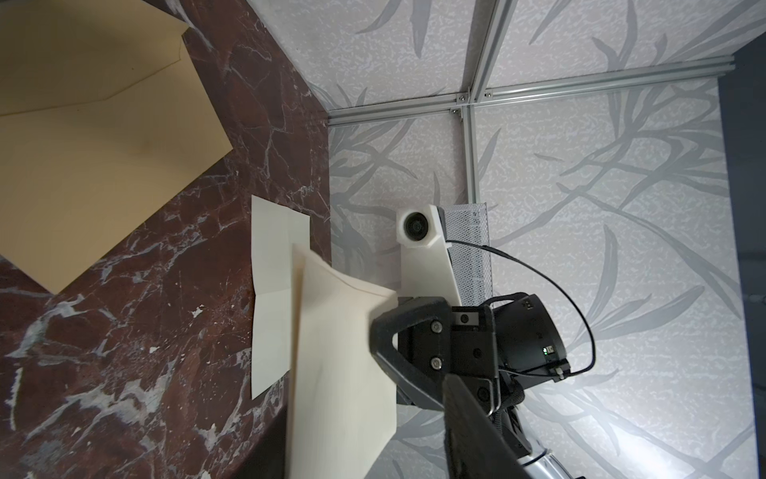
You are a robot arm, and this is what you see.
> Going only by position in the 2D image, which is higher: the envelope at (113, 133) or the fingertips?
The envelope at (113, 133) is higher in the 2D image.
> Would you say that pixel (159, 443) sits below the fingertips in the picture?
Yes.
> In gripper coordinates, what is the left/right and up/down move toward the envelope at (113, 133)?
Move the gripper 8.2 inches to the left and 2.4 inches up.
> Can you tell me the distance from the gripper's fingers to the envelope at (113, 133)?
Distance is 10.6 inches.
